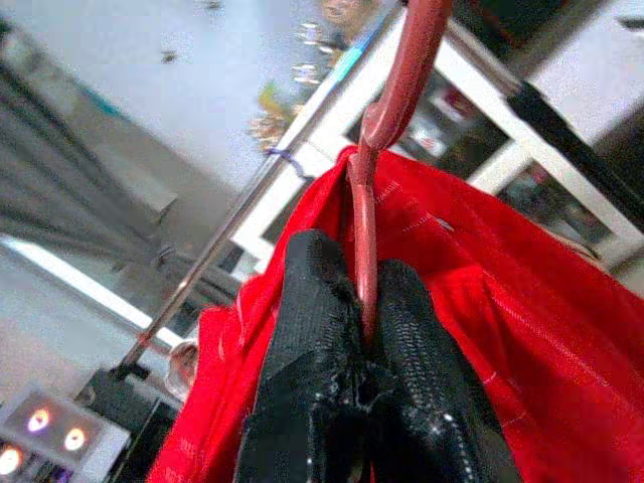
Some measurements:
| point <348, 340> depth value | 2.4 in |
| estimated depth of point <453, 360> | 2.4 in |
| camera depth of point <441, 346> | 2.5 in |
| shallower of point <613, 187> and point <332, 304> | point <332, 304> |
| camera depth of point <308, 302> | 2.6 in |
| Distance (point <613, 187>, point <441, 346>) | 19.5 in |
